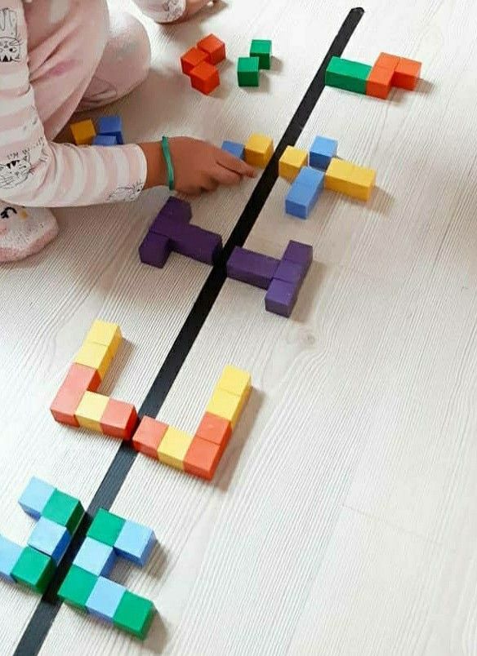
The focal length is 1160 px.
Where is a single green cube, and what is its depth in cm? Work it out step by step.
Position in the image: (33, 569)
Endpoints: (21, 552), (46, 587)
Apparent size = √((46 − 21)² + (587 − 552)²) = 43 px
Actual size ≈ 2.9 cm
Depth = focal length × actual size ÷ apparent size = 1160 × 2.9 ÷ 43 = 78.2 cm
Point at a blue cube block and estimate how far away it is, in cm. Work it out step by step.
Position in the image: (135, 542)
Endpoints: (130, 521), (141, 566)
Apparent size = √((141 − 130)² + (566 − 521)²) = 46 px
Actual size ≈ 3.2 cm
Depth = focal length × actual size ÷ apparent size = 1160 × 3.2 ÷ 46 = 80.7 cm
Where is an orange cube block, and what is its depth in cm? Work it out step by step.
Position in the image: (118, 419)
Endpoints: (114, 399), (121, 439)
Apparent size = √((121 − 114)² + (439 − 399)²) = 41 px
Actual size ≈ 2.9 cm
Depth = focal length × actual size ÷ apparent size = 1160 × 2.9 ÷ 41 = 82.0 cm
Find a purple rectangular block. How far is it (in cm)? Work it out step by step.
Position in the image: (251, 268)
Endpoints: (229, 260), (274, 273)
Apparent size = √((274 − 229)² + (273 − 260)²) = 47 px
Actual size ≈ 3.6 cm
Depth = focal length × actual size ÷ apparent size = 1160 × 3.6 ÷ 47 = 88.9 cm
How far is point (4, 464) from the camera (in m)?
0.839
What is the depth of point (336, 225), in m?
0.938
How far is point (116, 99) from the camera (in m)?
1.034
